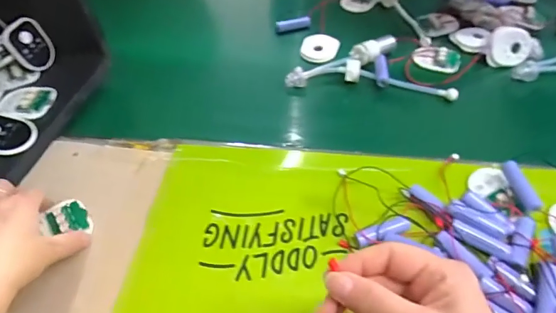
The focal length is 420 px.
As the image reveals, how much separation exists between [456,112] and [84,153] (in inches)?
19.62

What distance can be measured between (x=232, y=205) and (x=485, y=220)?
0.736 feet

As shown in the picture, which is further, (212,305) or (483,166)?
(483,166)

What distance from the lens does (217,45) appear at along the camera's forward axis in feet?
2.551

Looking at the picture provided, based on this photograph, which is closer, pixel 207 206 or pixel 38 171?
pixel 207 206

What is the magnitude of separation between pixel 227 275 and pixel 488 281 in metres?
0.208

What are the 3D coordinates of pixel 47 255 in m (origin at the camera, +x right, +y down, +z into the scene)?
(-0.177, 0.076, 0.320)

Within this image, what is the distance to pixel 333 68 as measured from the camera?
1.756 ft

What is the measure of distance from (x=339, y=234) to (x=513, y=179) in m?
0.167

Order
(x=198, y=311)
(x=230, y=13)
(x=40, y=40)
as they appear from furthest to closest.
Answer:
(x=230, y=13)
(x=40, y=40)
(x=198, y=311)

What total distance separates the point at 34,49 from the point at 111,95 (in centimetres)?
15.4

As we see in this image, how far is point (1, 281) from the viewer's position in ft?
0.895

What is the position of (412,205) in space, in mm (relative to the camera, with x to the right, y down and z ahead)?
(123, 45, 382)

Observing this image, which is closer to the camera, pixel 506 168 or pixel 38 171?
pixel 506 168

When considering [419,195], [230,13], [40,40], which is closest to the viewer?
[419,195]

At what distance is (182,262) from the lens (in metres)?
0.363

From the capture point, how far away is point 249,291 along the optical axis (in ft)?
1.135

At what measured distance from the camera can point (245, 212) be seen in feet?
1.298

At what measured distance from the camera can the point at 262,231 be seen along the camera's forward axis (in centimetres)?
38.1

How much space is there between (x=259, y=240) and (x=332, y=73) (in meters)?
0.261

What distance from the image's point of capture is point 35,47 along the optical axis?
52.0cm

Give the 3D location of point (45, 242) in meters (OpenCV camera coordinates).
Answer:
(-0.176, 0.066, 0.317)

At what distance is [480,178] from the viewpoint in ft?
1.349
